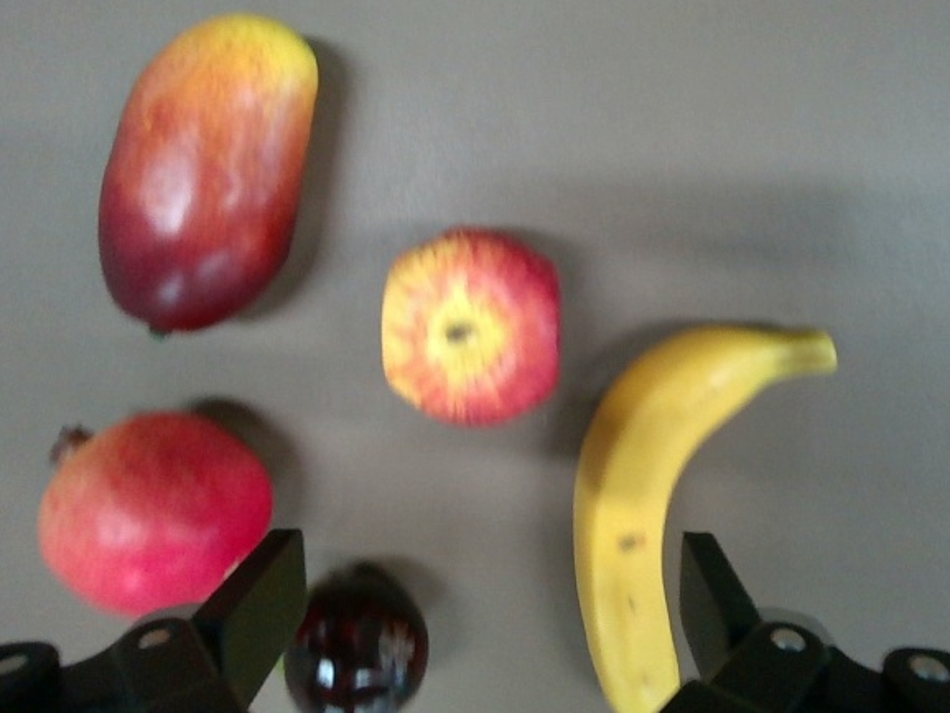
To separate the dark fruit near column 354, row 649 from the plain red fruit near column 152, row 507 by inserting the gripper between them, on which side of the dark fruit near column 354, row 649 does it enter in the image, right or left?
left

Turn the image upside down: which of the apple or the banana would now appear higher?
the banana

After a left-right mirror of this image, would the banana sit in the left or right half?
left

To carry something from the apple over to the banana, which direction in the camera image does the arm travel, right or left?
right

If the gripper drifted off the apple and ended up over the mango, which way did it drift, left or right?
left

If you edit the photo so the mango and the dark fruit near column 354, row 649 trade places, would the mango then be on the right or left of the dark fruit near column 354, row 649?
right

